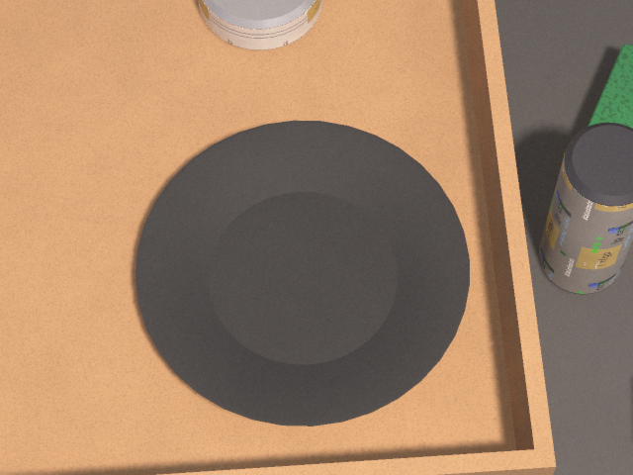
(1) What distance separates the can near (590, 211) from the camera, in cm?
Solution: 95.8
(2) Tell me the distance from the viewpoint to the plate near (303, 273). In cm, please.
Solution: 106.4
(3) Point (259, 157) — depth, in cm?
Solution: 108.8
